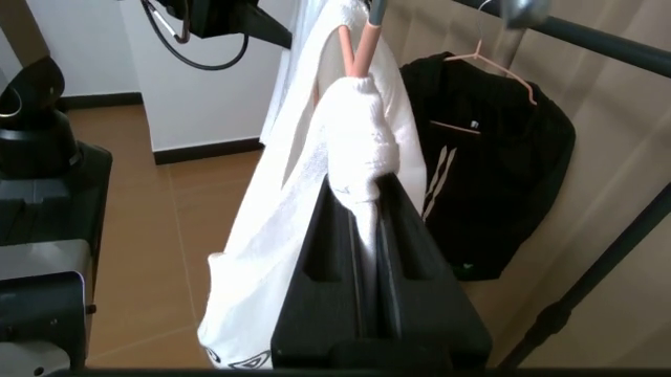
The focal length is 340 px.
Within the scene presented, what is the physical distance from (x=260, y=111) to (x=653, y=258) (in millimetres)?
1800

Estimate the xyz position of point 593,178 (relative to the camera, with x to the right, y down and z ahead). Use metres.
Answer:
(0.511, -0.021, 0.657)

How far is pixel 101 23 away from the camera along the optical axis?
1.871 meters

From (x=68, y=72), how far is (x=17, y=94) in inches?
81.02

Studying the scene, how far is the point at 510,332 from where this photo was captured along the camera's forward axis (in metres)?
0.931

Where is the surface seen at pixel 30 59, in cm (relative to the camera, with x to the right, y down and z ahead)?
(-34.7, -14.8, 37.3)

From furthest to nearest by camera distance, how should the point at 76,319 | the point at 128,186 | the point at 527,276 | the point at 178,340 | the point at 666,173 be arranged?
1. the point at 128,186
2. the point at 178,340
3. the point at 527,276
4. the point at 666,173
5. the point at 76,319

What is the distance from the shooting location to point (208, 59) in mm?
1643

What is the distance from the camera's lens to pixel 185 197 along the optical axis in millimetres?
1708

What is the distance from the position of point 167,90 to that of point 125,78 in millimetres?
662

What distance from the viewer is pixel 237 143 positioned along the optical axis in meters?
2.017

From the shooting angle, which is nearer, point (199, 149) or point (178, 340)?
point (178, 340)

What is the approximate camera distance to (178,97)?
1.740m

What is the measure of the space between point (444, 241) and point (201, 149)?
1617 mm

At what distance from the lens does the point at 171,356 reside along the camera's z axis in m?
1.122

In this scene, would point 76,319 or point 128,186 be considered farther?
point 128,186

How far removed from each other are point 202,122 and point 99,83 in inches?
31.94

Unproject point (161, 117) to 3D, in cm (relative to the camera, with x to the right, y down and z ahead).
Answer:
(-92.3, -38.0, 176.7)

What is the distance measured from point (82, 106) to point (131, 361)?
1.756 meters

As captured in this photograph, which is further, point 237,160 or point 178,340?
point 237,160

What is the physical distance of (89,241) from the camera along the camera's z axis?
0.417 meters

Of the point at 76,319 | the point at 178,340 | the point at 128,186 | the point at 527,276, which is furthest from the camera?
the point at 128,186

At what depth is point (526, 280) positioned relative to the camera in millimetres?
849
